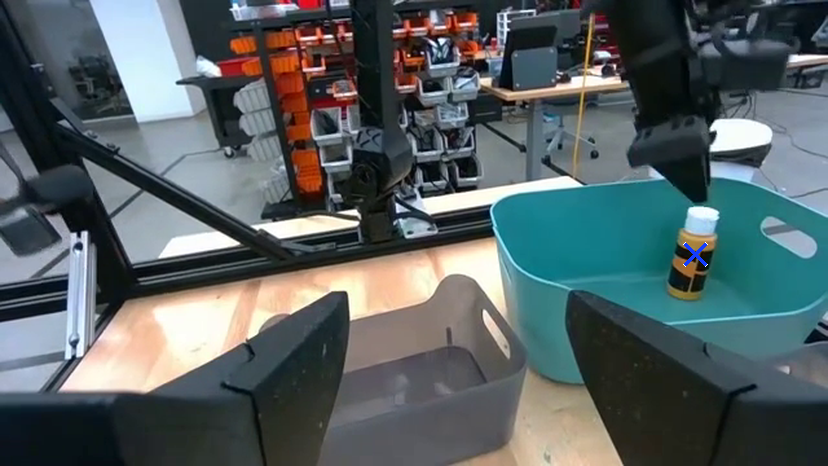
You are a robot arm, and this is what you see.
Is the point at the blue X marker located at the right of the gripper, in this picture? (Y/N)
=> Y
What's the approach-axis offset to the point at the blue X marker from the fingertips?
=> ~0.295m
